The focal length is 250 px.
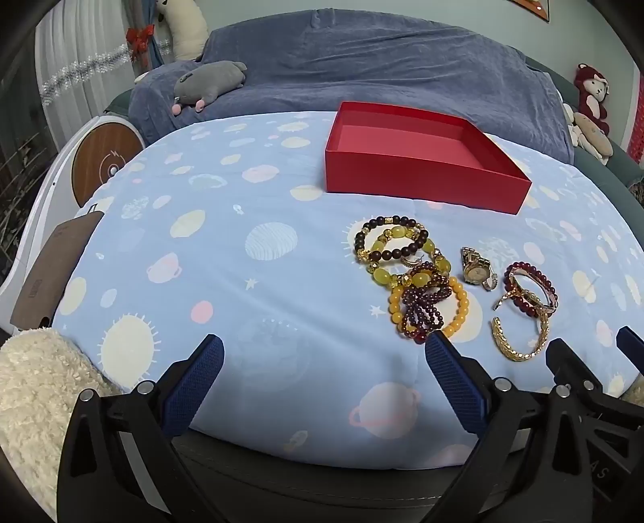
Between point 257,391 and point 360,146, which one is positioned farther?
point 360,146

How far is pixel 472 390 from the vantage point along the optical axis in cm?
6.2

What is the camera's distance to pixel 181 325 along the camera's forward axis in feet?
0.517

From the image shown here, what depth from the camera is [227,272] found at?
0.189 meters

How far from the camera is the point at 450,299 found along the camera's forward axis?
0.545 feet

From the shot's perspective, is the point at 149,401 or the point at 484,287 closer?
the point at 149,401

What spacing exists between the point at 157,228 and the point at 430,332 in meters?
0.283

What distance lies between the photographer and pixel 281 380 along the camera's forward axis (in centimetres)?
13.3

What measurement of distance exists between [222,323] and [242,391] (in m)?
0.051

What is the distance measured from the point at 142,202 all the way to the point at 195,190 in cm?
9.1

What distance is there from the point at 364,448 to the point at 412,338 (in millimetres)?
76

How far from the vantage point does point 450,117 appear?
355 millimetres

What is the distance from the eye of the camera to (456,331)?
0.149 m

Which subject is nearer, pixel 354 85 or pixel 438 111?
pixel 438 111

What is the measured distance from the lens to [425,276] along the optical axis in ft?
0.532

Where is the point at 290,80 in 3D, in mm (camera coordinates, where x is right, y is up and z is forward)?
(-172, 963, 1051)

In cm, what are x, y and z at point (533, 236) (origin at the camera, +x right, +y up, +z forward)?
(24.4, 2.9, 20.9)

